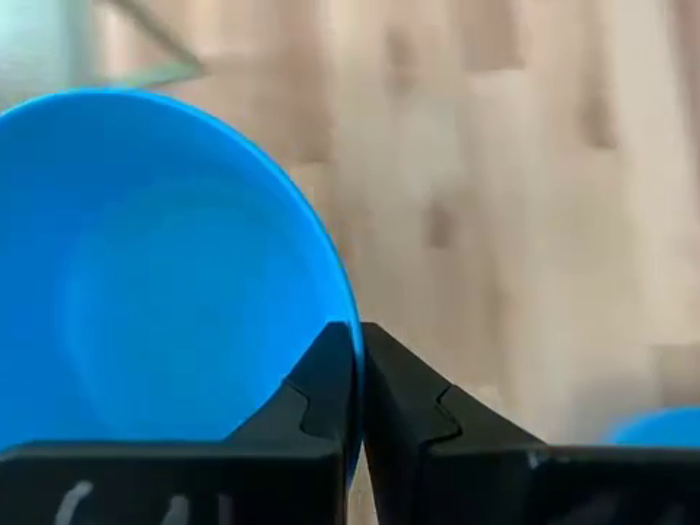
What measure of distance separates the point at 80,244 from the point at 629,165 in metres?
0.294

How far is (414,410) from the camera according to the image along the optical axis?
68 mm

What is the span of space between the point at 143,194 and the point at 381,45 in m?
0.246

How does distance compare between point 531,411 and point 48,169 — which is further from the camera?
point 531,411

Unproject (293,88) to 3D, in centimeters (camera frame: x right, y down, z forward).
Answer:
(-4.0, -12.2, 32.9)

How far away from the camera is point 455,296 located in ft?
0.997

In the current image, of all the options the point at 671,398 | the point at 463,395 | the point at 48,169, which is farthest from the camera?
the point at 671,398

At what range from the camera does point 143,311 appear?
0.129 m

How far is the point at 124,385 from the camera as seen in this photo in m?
0.132

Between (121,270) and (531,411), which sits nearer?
(121,270)

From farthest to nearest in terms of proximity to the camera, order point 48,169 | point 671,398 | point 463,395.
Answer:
point 671,398 > point 48,169 > point 463,395

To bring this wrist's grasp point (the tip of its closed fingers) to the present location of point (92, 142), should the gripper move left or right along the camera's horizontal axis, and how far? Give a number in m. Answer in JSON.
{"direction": "left", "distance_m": 0.063}

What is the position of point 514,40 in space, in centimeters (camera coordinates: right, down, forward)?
(10.2, -14.0, 30.4)

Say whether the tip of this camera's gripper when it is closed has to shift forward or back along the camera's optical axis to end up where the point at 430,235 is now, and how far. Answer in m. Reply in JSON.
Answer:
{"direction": "forward", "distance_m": 0.198}

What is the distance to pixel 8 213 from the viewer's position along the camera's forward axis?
4.45 inches

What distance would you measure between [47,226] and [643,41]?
0.329 metres

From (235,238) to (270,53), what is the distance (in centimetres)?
25.5

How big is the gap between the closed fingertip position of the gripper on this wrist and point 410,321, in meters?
0.202

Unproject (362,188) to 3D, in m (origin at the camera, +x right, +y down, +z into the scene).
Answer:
(0.008, -0.049, 0.317)

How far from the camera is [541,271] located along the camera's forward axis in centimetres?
29.5

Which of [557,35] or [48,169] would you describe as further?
[557,35]

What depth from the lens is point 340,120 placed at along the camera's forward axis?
322 mm

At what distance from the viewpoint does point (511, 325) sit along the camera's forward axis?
0.297 meters

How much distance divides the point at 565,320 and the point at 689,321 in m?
0.065

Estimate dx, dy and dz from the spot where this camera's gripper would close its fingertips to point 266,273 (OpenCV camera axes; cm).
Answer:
(-2.5, -1.7, 1.4)

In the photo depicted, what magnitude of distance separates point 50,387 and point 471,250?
0.242 m

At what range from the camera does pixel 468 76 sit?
30.8cm
